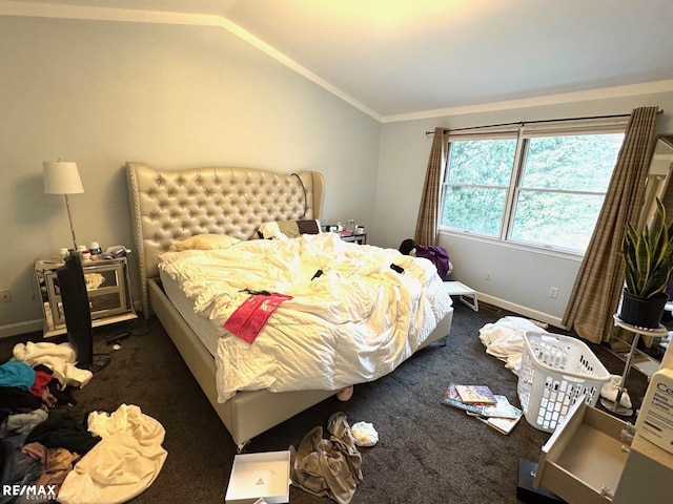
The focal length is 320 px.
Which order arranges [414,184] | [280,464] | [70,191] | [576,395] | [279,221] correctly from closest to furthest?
[280,464] < [576,395] < [70,191] < [279,221] < [414,184]

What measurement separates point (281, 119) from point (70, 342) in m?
2.88

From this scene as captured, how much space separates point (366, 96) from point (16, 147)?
347 centimetres

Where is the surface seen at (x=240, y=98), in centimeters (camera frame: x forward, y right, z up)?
(330, -101, 161)

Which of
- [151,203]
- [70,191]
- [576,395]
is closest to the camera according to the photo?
[576,395]

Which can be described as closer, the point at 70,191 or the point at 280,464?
the point at 280,464

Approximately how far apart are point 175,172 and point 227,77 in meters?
1.13

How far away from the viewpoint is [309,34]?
2.93 m

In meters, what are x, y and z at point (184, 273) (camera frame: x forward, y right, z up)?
(2.23, -1.08, -0.15)

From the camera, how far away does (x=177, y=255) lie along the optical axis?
8.85 ft

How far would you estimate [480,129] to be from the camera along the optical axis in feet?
11.9

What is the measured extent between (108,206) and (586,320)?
4.50m

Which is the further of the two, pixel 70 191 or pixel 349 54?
pixel 349 54

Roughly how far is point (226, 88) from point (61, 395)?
289 cm

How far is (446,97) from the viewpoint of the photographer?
11.8 ft

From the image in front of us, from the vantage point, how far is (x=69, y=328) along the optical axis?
216 centimetres

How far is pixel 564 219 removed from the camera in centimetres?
326

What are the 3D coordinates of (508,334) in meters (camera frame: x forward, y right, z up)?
(2.79, 1.52, -0.73)

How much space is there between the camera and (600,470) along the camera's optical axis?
140 centimetres

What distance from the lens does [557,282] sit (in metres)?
3.24

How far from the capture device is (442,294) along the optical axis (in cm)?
253

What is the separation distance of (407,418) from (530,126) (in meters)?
3.08

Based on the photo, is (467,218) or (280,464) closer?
(280,464)
